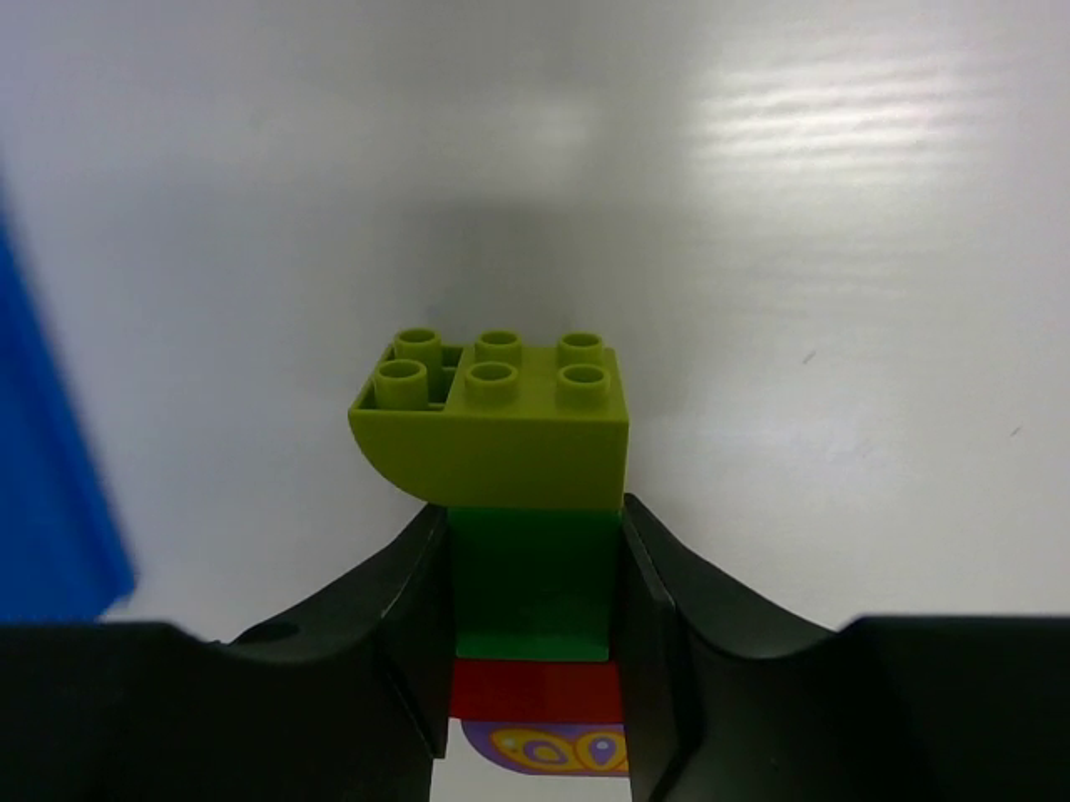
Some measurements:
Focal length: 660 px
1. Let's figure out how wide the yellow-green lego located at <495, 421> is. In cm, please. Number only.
4.6
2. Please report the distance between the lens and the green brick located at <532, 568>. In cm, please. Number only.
12.5
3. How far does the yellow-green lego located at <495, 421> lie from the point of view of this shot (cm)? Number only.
10.8
